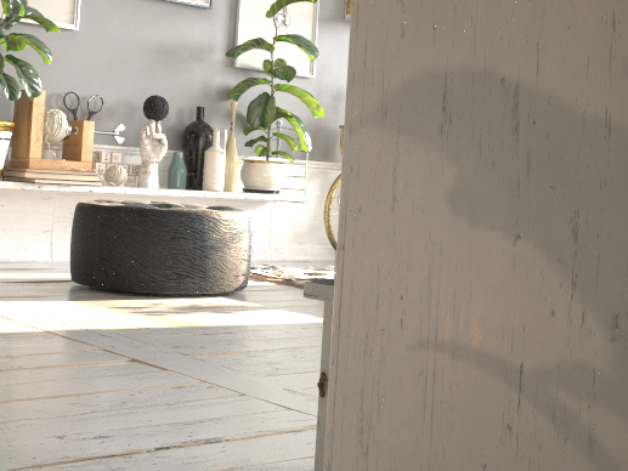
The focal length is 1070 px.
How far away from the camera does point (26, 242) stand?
533 centimetres

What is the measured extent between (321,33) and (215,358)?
3.91m

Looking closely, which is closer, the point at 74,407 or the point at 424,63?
the point at 424,63

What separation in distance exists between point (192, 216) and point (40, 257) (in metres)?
1.53

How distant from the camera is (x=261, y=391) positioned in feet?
8.00

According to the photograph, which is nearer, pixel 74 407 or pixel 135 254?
pixel 74 407

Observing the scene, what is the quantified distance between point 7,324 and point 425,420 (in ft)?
7.50

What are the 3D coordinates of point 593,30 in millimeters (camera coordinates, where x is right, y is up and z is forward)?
(265, 194, 1004)

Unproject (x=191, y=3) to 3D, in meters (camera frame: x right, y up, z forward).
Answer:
(-0.67, 1.26, 5.78)

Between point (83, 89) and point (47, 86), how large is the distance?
0.63ft

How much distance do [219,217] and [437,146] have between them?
3074mm

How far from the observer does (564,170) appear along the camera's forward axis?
1029 mm

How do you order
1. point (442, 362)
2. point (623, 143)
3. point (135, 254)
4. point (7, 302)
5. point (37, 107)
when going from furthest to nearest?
point (37, 107)
point (135, 254)
point (7, 302)
point (442, 362)
point (623, 143)

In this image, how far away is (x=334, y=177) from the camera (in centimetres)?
658

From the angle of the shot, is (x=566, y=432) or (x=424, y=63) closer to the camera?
(x=566, y=432)

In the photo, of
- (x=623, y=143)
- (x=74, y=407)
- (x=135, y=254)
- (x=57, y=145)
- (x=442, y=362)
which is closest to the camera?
(x=623, y=143)

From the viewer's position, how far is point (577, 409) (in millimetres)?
1017

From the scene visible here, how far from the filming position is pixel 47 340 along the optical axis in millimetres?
2976

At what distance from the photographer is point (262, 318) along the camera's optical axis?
3684mm

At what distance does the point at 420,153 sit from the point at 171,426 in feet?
3.48

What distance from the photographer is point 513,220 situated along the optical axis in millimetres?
1077

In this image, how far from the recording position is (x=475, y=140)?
3.66 feet

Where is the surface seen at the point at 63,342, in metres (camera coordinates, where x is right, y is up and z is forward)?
(-0.67, -0.29, 2.94)
